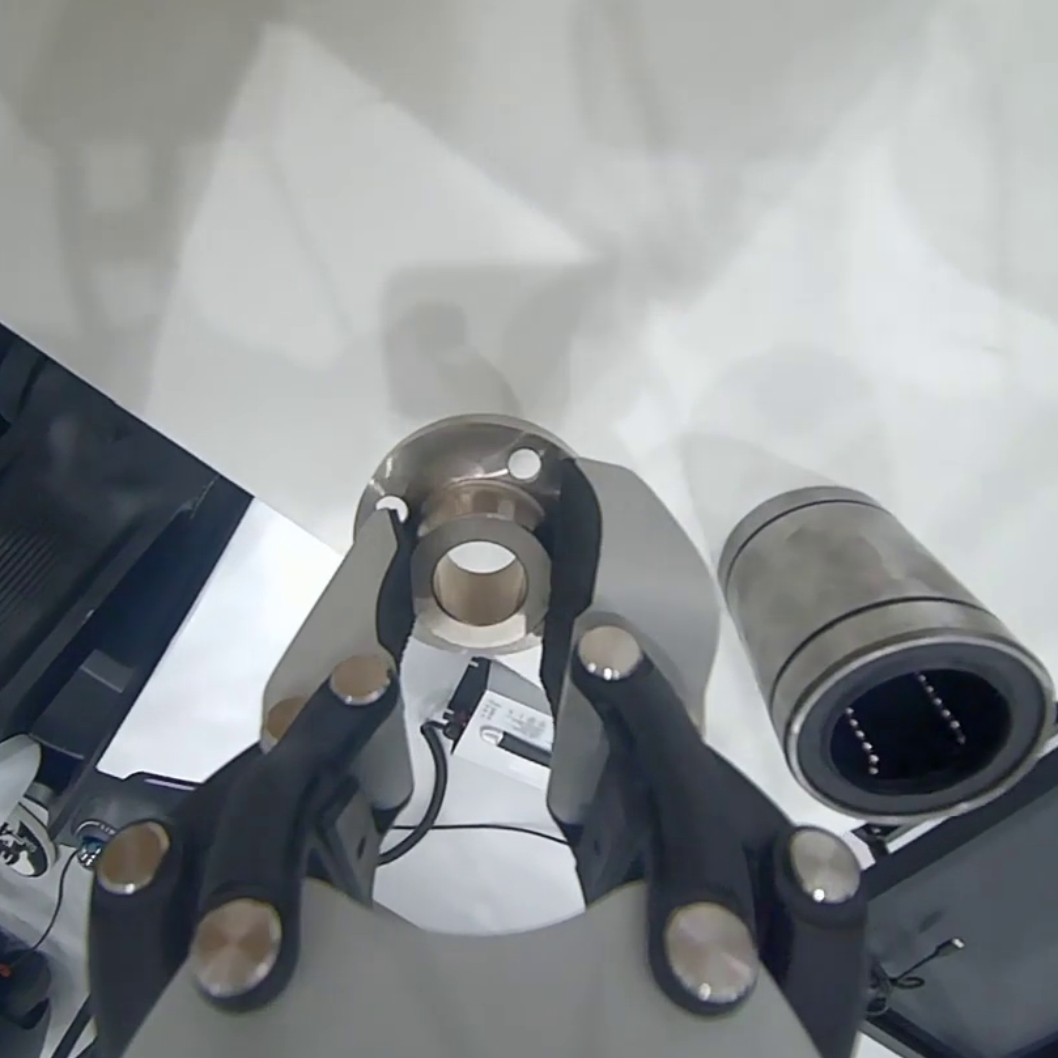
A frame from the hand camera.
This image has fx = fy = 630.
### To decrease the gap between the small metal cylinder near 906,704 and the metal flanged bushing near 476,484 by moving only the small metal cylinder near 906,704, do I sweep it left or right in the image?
Left

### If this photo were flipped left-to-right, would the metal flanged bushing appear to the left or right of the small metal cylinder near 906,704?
Right

